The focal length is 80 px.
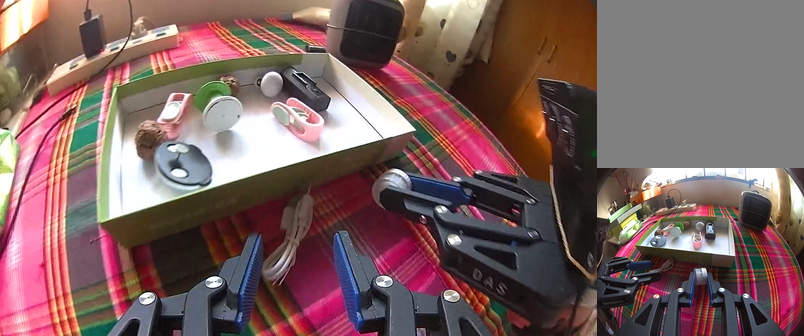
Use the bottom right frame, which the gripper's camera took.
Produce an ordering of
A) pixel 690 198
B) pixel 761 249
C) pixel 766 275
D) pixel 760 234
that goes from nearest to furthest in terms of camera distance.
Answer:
1. pixel 766 275
2. pixel 761 249
3. pixel 760 234
4. pixel 690 198

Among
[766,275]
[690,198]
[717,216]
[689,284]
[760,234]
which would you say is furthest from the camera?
[690,198]

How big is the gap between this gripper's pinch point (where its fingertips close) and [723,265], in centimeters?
4.5

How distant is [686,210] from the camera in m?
0.373

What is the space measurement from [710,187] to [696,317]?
0.620m

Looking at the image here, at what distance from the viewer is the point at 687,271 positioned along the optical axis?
0.145 meters

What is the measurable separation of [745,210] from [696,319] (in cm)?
30.0

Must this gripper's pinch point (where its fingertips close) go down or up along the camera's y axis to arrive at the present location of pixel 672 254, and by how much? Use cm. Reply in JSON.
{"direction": "up", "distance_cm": 3.8}

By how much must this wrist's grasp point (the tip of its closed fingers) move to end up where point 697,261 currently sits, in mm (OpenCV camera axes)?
(-5, -25, 16)

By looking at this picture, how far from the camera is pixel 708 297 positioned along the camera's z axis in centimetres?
11.2

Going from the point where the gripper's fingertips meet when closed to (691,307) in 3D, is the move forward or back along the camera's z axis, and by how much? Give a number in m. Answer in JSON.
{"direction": "back", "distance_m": 0.026}

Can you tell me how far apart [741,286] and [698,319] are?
0.088m

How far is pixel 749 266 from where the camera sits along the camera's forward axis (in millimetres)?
138

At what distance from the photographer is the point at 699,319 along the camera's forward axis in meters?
0.088

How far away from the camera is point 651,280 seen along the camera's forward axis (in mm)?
101

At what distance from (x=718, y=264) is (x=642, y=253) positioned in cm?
20.1

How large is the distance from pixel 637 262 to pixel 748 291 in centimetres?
20.7

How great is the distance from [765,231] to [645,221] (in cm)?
65.6

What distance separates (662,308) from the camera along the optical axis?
62mm

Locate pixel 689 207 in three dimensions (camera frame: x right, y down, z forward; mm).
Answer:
(-57, -245, 361)

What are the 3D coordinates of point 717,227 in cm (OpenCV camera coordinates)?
(5.3, -8.6, 23.3)

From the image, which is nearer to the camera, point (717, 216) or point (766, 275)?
point (766, 275)

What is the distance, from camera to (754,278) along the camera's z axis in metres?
0.121

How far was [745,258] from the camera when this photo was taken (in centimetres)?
15.4

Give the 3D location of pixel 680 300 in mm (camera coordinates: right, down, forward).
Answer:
(-19, 44, 66)

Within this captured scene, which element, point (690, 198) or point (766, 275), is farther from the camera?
point (690, 198)

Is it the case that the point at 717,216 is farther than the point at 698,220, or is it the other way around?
the point at 717,216
